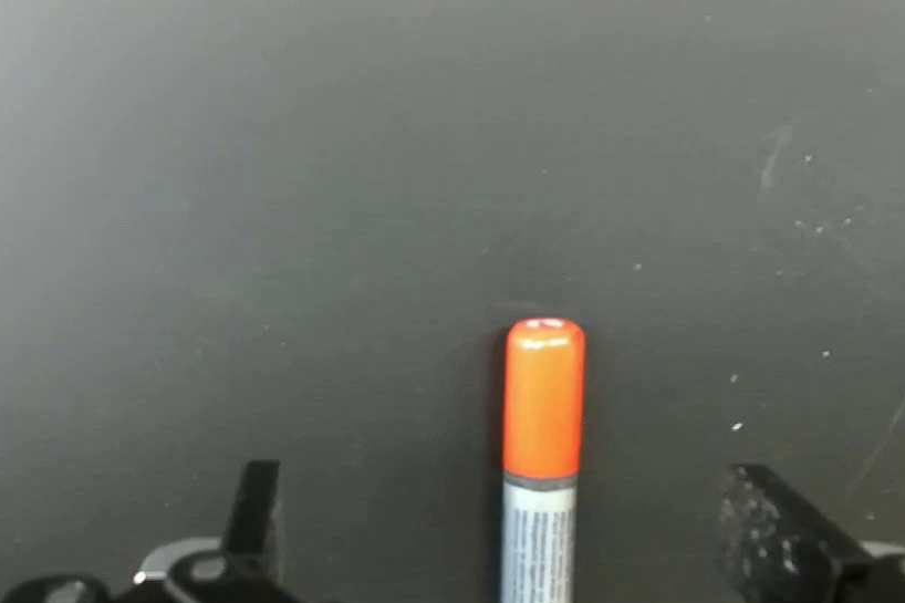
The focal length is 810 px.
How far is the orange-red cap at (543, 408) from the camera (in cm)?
19.9
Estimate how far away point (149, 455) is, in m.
0.207
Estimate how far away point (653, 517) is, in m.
0.219
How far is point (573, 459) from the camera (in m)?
0.201
